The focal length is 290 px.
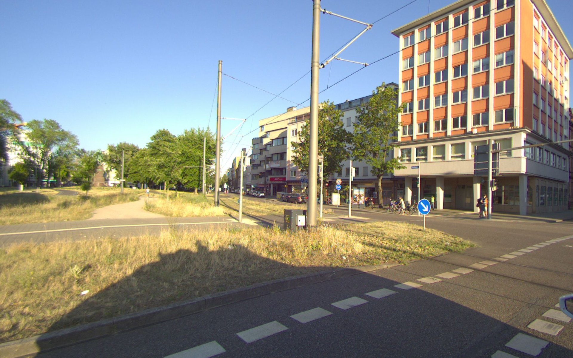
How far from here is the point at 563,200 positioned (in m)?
46.3

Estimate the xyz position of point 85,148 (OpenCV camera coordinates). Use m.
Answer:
(-18.53, -2.91, 26.83)

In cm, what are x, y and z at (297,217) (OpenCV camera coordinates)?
(27, 114, 941)

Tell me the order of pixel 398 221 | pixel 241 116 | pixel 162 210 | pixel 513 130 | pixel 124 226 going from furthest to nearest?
pixel 513 130, pixel 241 116, pixel 162 210, pixel 398 221, pixel 124 226

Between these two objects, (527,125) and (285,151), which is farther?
(285,151)

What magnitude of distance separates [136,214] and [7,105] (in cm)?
8561

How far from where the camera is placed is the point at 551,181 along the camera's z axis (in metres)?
40.6

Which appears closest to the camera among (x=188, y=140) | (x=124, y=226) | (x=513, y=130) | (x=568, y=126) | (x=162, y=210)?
(x=124, y=226)

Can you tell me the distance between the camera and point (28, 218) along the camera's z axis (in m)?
11.4

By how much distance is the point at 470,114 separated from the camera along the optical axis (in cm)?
3342

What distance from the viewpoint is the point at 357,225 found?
11532 mm

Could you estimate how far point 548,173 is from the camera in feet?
125

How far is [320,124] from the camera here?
4066cm

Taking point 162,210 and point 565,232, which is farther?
point 162,210

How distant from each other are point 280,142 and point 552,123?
53.9 metres

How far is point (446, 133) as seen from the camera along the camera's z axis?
109 ft

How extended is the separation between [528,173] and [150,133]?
255ft

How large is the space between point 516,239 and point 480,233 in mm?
1248

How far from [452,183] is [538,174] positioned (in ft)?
30.7

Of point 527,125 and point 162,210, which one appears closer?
point 162,210

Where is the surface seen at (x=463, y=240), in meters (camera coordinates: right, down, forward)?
(5.15, 1.66, 8.65)

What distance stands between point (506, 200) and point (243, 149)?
34.9 m

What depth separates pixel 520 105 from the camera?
1218 inches
